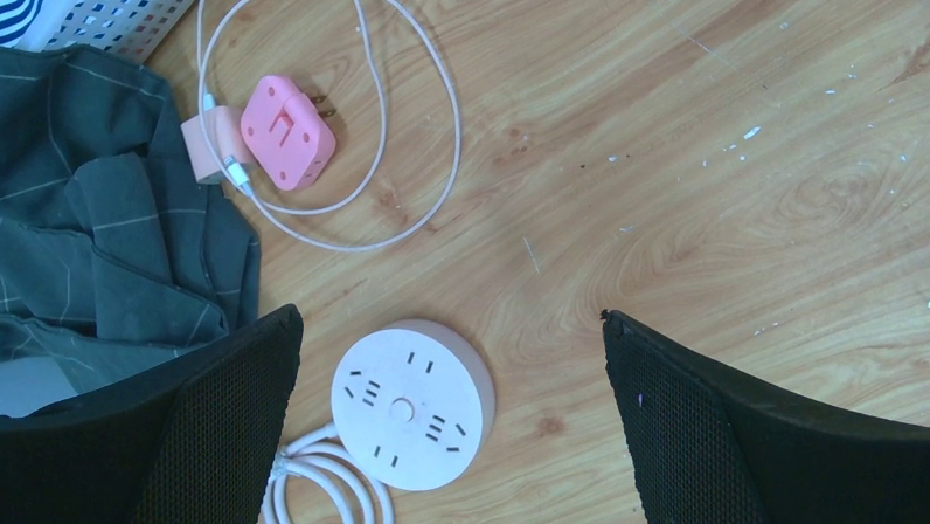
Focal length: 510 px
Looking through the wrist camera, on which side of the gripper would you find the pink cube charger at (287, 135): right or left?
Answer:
Left.
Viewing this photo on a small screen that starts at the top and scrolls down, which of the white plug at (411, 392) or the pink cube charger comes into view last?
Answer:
The white plug.
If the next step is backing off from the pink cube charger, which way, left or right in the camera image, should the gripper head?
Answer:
Right.
